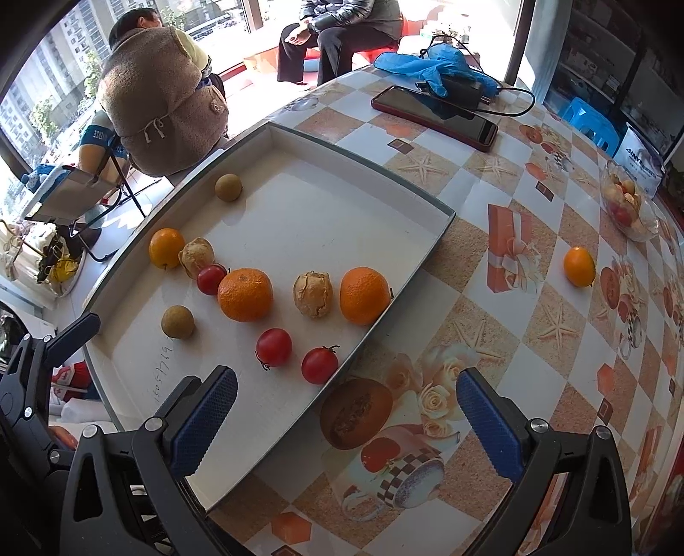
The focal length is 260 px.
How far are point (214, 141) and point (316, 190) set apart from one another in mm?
786

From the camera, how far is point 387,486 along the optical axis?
0.140m

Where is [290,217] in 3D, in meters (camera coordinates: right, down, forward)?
(-0.046, -0.064, 0.214)

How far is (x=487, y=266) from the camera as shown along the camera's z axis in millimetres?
192

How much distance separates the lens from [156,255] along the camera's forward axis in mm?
181

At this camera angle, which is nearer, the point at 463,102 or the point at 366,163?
the point at 366,163

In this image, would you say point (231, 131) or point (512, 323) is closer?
point (512, 323)

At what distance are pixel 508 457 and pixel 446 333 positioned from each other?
0.396 feet

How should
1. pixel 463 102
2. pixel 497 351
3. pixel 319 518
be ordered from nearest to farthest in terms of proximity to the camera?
pixel 319 518 < pixel 497 351 < pixel 463 102

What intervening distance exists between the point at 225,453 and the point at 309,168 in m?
0.256

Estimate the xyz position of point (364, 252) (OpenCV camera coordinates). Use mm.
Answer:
(15, -31, 200)

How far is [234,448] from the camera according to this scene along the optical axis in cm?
14.9

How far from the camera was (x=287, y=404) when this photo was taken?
0.528 ft

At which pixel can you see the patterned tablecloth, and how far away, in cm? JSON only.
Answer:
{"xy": [470, 240], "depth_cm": 20.2}

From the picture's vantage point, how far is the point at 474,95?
25.5 cm

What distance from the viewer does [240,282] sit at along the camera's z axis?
6.21 inches

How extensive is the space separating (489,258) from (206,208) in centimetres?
26.3

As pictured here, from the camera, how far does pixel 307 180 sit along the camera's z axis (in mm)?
229
